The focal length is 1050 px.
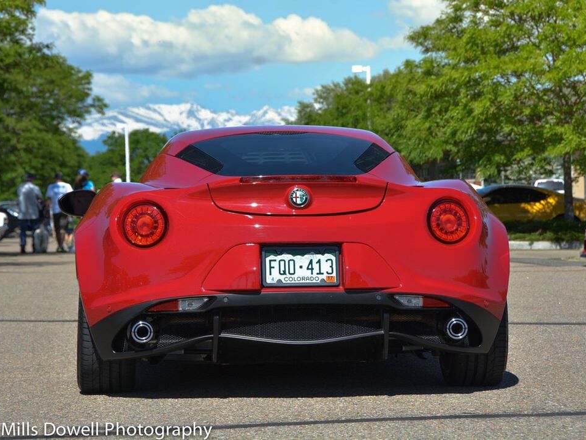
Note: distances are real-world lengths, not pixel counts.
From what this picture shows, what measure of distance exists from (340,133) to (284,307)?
1547mm

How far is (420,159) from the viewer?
40.3 m

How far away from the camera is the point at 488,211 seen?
17.6ft

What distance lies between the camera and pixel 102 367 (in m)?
5.21

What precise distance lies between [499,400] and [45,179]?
6454 cm

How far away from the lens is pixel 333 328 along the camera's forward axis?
4.84m

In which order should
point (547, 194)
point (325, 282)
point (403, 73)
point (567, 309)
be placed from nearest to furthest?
1. point (325, 282)
2. point (567, 309)
3. point (547, 194)
4. point (403, 73)

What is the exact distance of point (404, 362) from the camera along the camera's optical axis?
639 cm

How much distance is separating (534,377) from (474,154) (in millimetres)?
23782

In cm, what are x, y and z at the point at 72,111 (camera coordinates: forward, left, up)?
(5811, 1214, 598)

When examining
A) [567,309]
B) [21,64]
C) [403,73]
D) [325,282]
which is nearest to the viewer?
[325,282]

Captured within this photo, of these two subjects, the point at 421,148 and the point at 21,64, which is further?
the point at 421,148

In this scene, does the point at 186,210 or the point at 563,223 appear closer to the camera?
the point at 186,210

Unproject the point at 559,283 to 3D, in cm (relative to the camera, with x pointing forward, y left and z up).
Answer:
(1267, -321, -76)

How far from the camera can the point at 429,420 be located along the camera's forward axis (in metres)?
4.50

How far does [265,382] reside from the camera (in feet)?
18.5

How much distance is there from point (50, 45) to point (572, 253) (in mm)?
25589

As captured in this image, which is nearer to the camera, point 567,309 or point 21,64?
point 567,309

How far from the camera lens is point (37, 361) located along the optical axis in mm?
6499

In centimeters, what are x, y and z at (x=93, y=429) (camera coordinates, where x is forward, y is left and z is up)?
(441, 83, -87)

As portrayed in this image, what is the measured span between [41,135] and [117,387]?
152ft

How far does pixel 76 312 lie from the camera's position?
981 cm

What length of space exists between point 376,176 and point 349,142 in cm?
59
